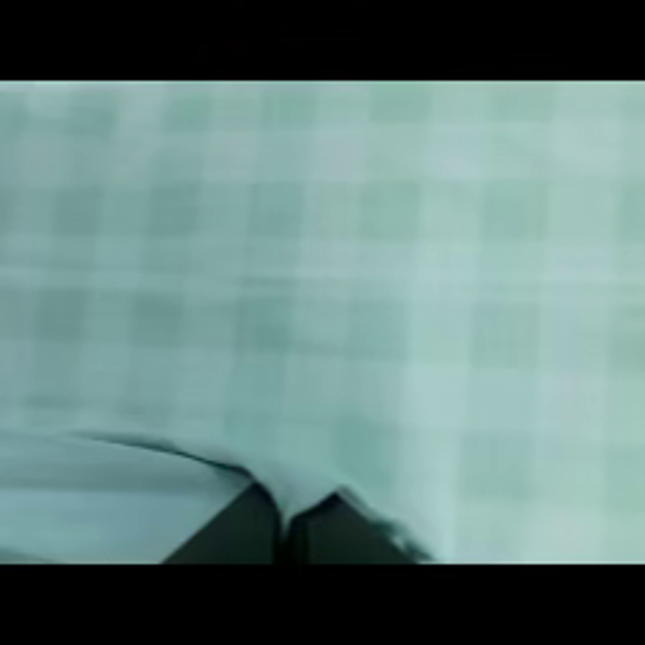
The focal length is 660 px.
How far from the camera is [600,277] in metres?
0.407

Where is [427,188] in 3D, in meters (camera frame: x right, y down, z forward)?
(0.100, -0.115, 0.446)

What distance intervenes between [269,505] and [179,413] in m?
0.312

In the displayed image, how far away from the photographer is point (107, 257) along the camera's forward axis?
0.502m

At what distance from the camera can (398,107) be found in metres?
0.461

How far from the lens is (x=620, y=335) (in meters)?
0.399

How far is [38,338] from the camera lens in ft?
1.666

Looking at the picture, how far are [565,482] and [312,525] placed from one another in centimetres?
29.3

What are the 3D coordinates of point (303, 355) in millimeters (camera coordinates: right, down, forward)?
(16, -2, 450)

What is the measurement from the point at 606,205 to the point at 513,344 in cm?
10.3

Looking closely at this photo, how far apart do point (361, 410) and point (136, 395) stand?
16.4cm

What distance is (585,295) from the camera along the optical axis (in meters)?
0.407

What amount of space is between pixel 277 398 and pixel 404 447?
0.091 m

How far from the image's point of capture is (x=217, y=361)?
46.6 cm

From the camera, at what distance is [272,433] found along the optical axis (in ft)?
1.469

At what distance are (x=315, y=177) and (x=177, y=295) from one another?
131 mm

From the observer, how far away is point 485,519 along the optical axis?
15.88 inches

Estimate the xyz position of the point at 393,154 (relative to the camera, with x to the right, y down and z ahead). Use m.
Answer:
(0.078, -0.142, 0.457)
